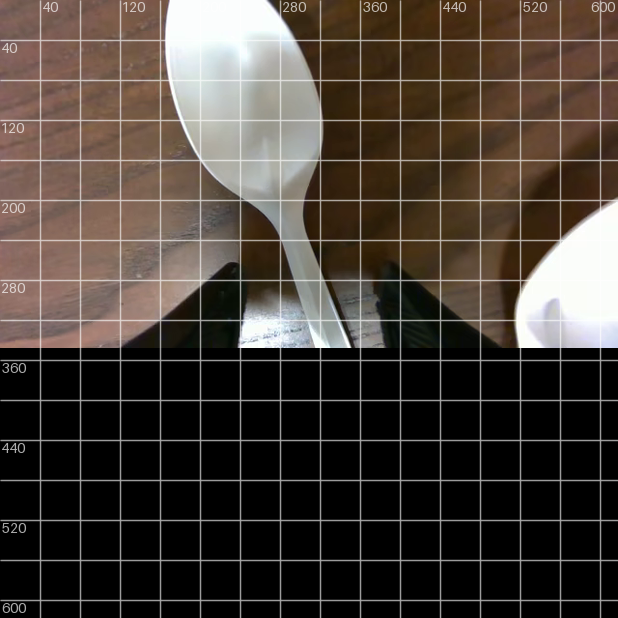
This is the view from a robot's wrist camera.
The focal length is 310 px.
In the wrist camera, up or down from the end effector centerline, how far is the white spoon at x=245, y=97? 5 cm up
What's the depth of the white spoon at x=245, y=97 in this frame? 9 cm
